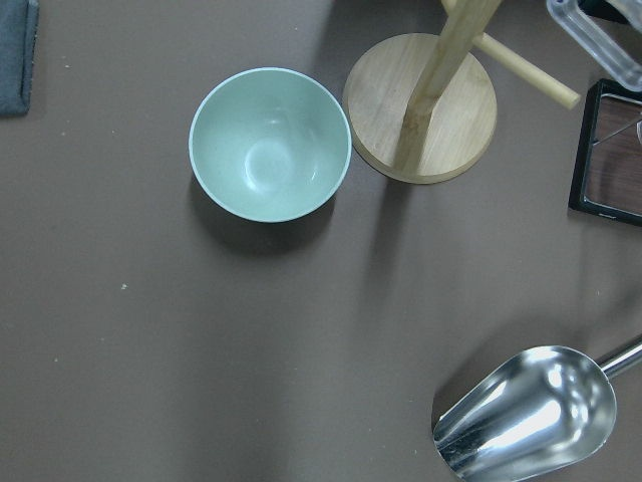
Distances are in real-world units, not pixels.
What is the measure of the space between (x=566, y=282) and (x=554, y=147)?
133 millimetres

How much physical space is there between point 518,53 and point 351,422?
1.290ft

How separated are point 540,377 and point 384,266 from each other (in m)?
0.163

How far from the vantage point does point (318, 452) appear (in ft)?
1.311

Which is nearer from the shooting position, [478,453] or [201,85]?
[478,453]

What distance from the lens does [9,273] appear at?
41.3 cm

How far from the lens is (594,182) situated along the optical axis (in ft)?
1.454

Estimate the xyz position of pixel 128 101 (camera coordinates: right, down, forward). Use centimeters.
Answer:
(-18.5, -13.1, 44.3)

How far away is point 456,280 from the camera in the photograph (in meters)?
0.429

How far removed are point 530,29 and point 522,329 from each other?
303 millimetres

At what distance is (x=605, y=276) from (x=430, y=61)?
261mm

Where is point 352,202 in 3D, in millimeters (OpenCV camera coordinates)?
(29, -35, 437)

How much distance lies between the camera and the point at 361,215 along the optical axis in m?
0.435

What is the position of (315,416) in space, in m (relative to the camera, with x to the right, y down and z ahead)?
(-0.006, 0.154, 0.404)

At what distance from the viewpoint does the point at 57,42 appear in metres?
0.449

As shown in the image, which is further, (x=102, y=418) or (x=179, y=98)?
(x=179, y=98)

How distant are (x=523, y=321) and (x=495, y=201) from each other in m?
0.115

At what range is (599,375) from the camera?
1.223 ft

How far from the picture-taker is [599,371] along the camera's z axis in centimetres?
37.1

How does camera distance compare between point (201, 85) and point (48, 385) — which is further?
point (201, 85)

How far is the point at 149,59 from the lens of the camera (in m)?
0.451
